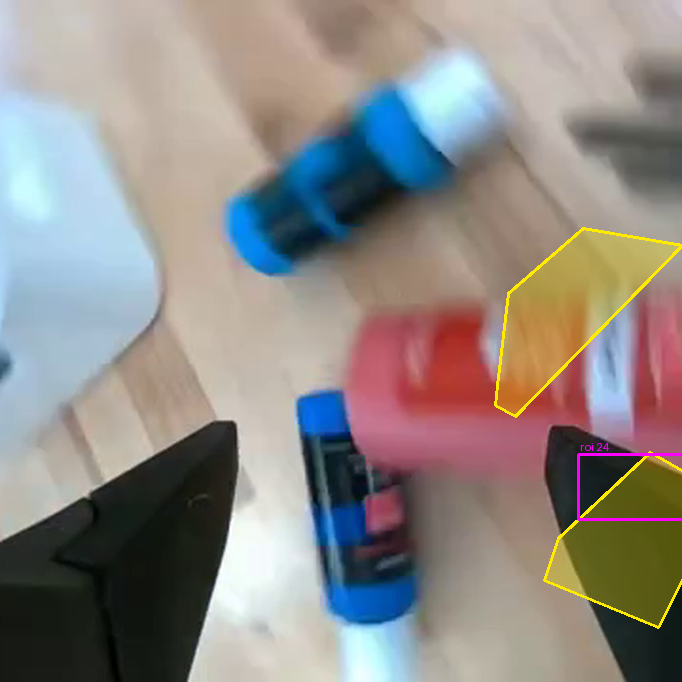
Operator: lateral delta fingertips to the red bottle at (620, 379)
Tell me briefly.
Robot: Estimate: 5.2 cm to the right.
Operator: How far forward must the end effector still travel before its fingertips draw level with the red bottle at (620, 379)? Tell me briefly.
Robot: Roughly 2.9 cm ahead of the tips.
